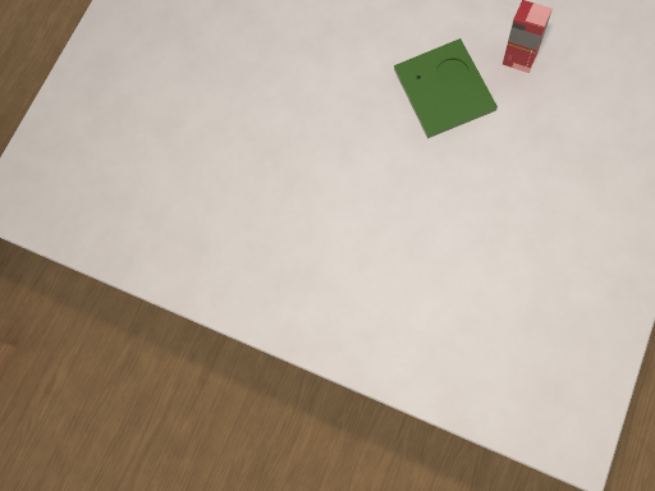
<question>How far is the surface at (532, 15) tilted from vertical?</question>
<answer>approximately 89 deg</answer>
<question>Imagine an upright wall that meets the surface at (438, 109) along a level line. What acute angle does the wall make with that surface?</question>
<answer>approximately 90 deg</answer>
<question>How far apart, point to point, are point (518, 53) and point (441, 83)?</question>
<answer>approximately 4.7 inches</answer>
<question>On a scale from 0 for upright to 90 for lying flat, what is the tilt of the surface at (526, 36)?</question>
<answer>approximately 0 deg</answer>
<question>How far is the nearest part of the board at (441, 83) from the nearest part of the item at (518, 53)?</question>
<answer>approximately 1.6 inches</answer>
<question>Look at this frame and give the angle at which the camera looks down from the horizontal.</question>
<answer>approximately 72 deg</answer>
